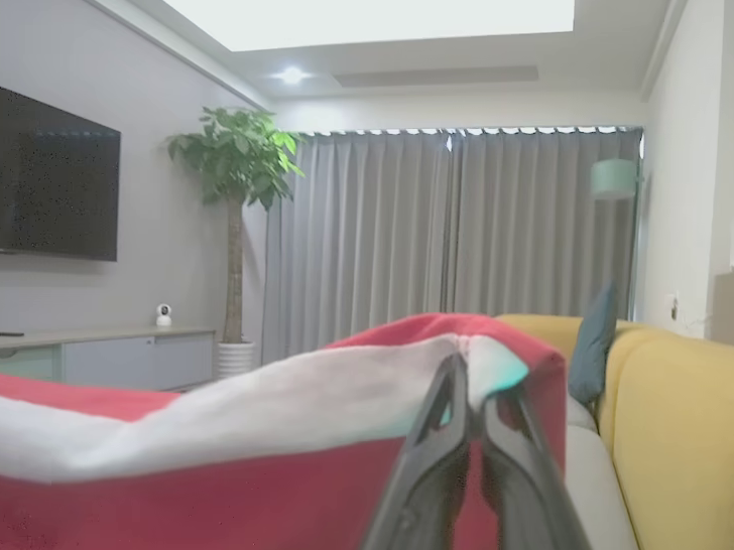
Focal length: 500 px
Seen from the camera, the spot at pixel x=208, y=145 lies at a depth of 143.8 inches.
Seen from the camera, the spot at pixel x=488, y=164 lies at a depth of 154.3 inches.
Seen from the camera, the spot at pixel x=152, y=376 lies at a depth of 115.4 inches.
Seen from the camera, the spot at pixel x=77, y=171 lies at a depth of 114.2 inches.
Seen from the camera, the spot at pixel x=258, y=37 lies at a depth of 139.2 inches.
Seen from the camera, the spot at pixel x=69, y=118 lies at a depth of 112.9 inches.
